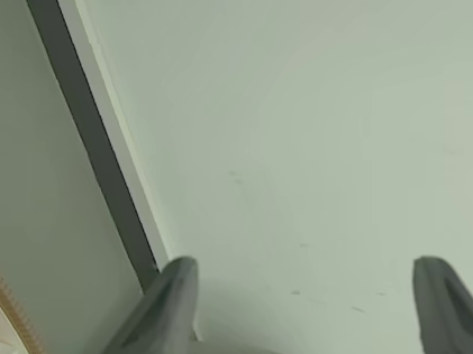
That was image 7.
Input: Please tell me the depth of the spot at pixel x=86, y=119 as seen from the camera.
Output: 28.2 in
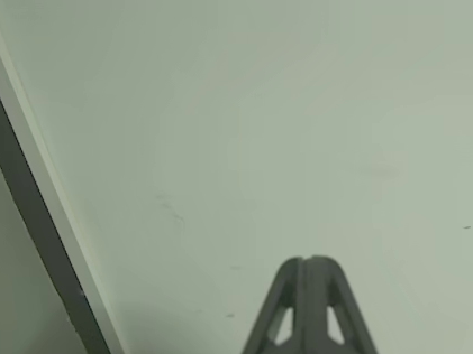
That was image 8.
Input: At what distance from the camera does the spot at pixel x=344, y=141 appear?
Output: 24.8 in
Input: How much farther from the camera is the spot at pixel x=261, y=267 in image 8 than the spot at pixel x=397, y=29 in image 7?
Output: 5.0 in
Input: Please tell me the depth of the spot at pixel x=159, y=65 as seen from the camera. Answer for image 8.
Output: 24.5 in
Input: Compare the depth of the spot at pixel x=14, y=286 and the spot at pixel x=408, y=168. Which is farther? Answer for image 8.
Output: The spot at pixel x=14, y=286
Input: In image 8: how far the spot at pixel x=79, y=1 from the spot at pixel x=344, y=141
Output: 12.5 in
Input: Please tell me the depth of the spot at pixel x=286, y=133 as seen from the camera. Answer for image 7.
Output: 26.3 in
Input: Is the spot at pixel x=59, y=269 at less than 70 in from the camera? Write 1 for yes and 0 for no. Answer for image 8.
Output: 1
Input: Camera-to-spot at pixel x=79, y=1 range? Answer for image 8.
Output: 23.9 in
